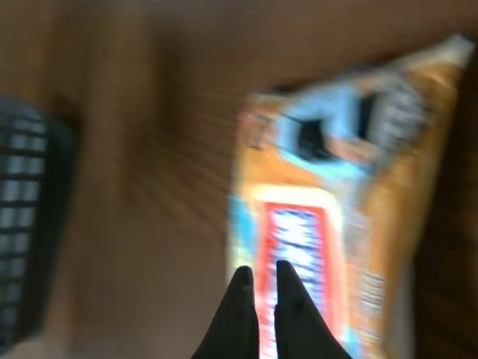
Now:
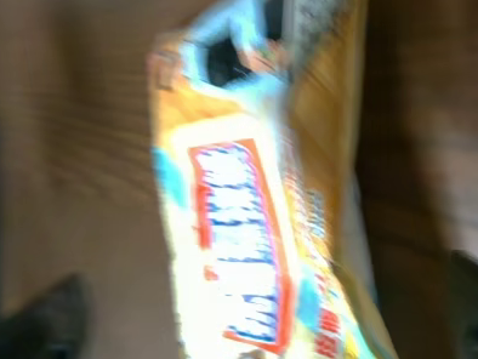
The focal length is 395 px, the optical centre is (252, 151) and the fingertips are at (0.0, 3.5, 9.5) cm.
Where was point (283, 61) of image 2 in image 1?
[365, 156]
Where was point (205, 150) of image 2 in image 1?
[279, 210]
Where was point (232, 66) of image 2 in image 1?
[317, 146]
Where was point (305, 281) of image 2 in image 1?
[350, 347]
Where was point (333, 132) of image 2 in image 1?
[399, 226]
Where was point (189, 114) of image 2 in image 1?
[271, 175]
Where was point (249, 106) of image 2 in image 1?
[328, 183]
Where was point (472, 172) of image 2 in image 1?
out of view
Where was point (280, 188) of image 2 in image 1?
[343, 260]
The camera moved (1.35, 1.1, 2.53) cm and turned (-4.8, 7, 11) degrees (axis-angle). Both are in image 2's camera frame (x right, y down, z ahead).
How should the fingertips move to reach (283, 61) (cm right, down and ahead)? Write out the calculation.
Match in image 1: (365, 156)
Lens distortion: small
Corrected for the turn = (365, 156) rotated by (4.8, -7, -11) degrees = (311, 107)
Shift in y = 107 − 61 = 46 px
Pixels from centre = 107 − 151 = -44 px
Depth = (focal length × move down − pixels from centre × move ahead) ÷ shift = (395 × 1.1 − (-44) × 2.53) ÷ 46 = (434.5 − (-111.32)) ÷ 46 = 545.82 ÷ 46 = 11.9 cm
Right of the camera = (x − centre x) × depth ÷ focal length = (283 − 252) × 11.9 ÷ 395 = 0.9 cm
Down from the camera = (y − centre y) × depth ÷ focal length = (61 − 151) × 11.9 ÷ 395 = -2.7 cm
From the fingertips = (right, down, depth) − fingertips = (0.9, -2.7, 11.9) − (0.0, 3.5, 9.5) = (0.9, -6.2, 2.4) cm
Would closing now pinch that exact spot? no
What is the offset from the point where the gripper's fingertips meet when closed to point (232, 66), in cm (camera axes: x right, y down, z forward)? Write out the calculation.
Match in image 1: (317, 146)
Lens distortion: small
Corrected for the turn = (317, 146) rotated by (4.8, -7, -11) degrees = (263, 106)
Shift in y = 106 − 66 = 40 px
Pixels from centre = 106 − 151 = -45 px
Depth = (focal length × move down − pixels from centre × move ahead) ÷ shift = (395 × 1.1 − (-45) × 2.53) ÷ 40 = (434.5 − (-113.85)) ÷ 40 = 548.35 ÷ 40 = 13.7 cm
Right of the camera = (x − centre x) × depth ÷ focal length = (232 − 252) × 13.7 ÷ 395 = -0.7 cm
Down from the camera = (y − centre y) × depth ÷ focal length = (66 − 151) × 13.7 ÷ 395 = -2.9 cm
From the fingertips = (right, down, depth) − fingertips = (-0.7, -2.9, 13.7) − (0.0, 3.5, 9.5) = (-0.7, -6.4, 4.2) cm
Would closing now pinch that exact spot? no
